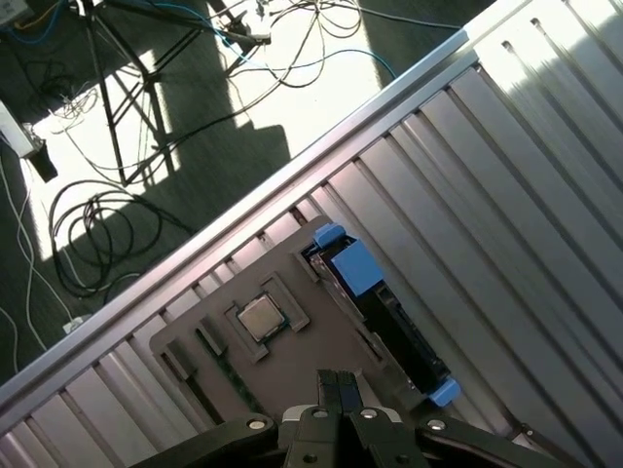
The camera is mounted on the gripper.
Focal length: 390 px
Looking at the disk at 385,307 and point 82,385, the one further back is point 82,385.
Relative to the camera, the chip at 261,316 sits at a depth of 35.1 centimetres.
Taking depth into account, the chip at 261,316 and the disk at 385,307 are 16.0 centimetres apart.
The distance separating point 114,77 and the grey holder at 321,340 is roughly 123.2 centimetres.
